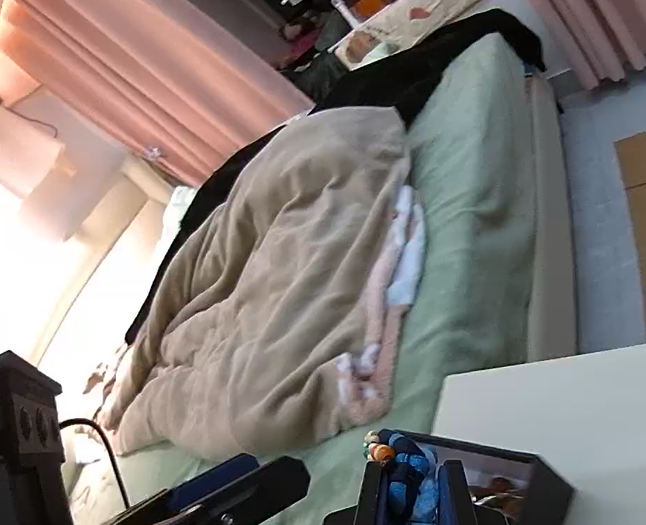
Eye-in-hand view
Along the viewing direction, how far away is the spot at pixel <346, 336> (cm)?
42.6

Can you tell if the spot at pixel <488, 218> is closer to the camera than the spot at pixel <415, 519>? Return a boolean.
False

What's the camera's distance to the spot at pixel <471, 58> (cm)?
92.9

Could you estimate how far the spot at pixel <382, 454> is from the camera (cm)?
11.6

At what distance from the camera does the spot at pixel <546, 347> appear (cm)?
51.1

Please give distance of the spot at pixel <452, 112> from the spot at pixel <382, 454>. (Unit: cm)
76.4

How far away does the spot at pixel <452, 112> sit from the point where this was shot (cm)?
76.3

